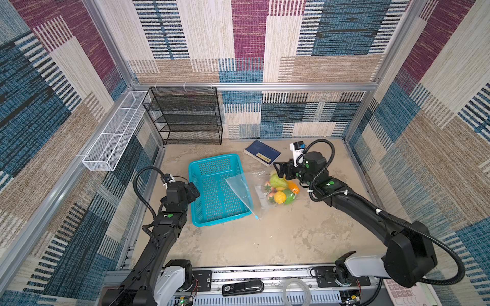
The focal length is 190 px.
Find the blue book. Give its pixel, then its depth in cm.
(262, 152), 114.4 cm
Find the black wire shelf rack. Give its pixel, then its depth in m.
(181, 115), 1.118 m
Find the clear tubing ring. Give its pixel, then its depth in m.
(285, 300), 0.710 m
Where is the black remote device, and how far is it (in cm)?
(257, 285), 68.8 cm
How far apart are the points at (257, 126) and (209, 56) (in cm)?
47.3
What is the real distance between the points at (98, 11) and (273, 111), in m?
0.85
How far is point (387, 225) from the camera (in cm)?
45.6
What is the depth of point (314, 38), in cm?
80.7
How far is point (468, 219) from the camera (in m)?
0.58
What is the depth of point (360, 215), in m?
0.52
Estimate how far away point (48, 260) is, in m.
0.55
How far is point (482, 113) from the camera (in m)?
0.54
